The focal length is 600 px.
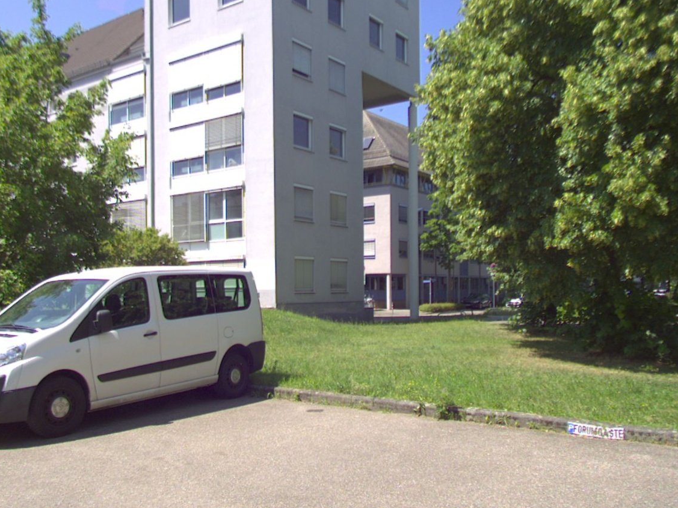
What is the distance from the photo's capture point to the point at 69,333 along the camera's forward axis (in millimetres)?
6230

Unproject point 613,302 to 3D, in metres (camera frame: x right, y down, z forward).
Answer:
(5.65, 1.01, 13.23)

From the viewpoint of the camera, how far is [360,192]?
99.1 feet

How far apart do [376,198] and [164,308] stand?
4632 centimetres

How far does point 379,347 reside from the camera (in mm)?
13595

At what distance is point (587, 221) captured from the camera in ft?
36.6

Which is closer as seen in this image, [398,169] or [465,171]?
[465,171]

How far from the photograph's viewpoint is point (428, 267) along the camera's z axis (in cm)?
5803

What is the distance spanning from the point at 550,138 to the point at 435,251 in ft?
155

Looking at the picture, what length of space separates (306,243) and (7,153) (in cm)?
1449

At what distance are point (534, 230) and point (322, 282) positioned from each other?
53.6 feet

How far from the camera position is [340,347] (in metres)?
13.0

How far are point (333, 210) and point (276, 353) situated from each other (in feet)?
57.6

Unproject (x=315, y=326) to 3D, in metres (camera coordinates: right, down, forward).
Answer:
(-0.74, 2.14, 18.28)

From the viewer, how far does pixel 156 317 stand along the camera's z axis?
7.32m

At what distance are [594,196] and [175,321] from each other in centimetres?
721

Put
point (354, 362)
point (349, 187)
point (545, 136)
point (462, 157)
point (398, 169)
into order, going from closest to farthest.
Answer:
1. point (354, 362)
2. point (545, 136)
3. point (462, 157)
4. point (349, 187)
5. point (398, 169)

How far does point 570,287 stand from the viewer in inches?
483

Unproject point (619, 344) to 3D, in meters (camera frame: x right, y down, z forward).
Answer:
(5.70, 1.82, 13.03)

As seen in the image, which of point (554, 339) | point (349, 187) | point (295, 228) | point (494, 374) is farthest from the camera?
point (349, 187)

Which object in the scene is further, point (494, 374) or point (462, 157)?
point (462, 157)

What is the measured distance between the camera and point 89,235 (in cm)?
1336

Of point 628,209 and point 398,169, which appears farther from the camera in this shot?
point 398,169
